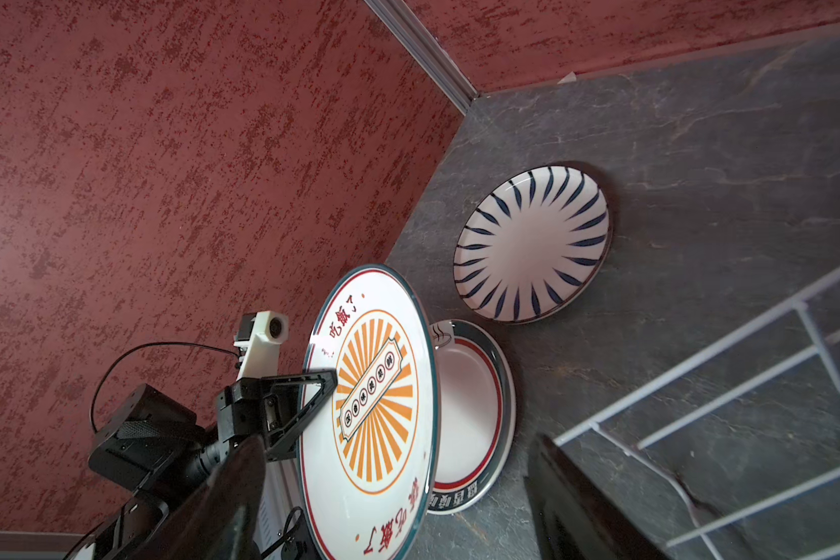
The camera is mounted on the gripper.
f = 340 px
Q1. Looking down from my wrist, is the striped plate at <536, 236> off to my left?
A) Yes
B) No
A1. B)

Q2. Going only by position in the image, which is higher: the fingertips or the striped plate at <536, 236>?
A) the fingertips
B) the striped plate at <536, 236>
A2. B)

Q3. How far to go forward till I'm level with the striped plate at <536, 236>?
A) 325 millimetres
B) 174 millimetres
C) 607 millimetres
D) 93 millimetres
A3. A)

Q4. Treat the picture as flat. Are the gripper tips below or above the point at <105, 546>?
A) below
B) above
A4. B)

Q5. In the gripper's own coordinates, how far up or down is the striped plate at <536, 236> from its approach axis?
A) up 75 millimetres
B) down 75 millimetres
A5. B)

